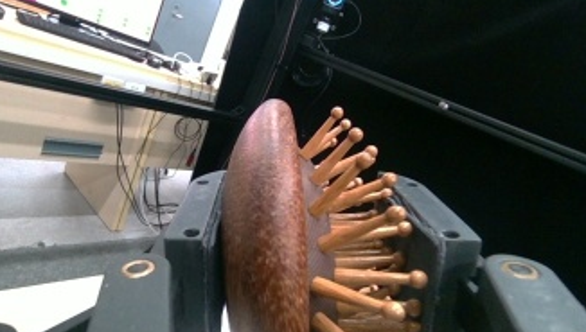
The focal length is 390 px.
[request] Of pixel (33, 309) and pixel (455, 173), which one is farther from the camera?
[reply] Pixel (455, 173)
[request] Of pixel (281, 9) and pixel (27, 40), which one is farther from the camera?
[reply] Pixel (281, 9)
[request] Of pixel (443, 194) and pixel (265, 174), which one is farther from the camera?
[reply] Pixel (443, 194)
